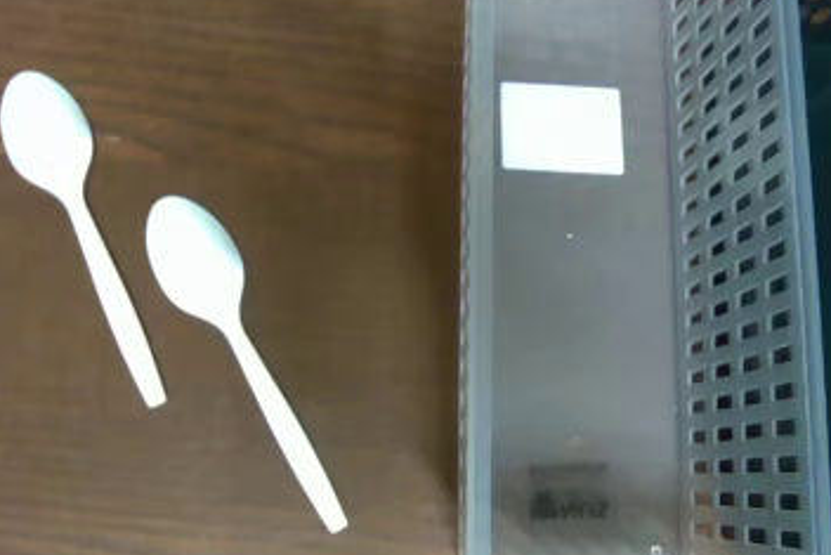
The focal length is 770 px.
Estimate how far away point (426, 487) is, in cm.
34.2
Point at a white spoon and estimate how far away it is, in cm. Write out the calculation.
Pixel: (192, 251)
Endpoints: (164, 198), (329, 530)
Apparent span = sqrt((329 - 164)^2 + (530 - 198)^2) = 371 px
True span ≈ 16.7 cm
Distance = focal length * true span / apparent span = 770 * 16.7 / 371 = 34.7 cm
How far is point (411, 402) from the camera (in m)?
0.347
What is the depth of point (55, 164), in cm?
34.6
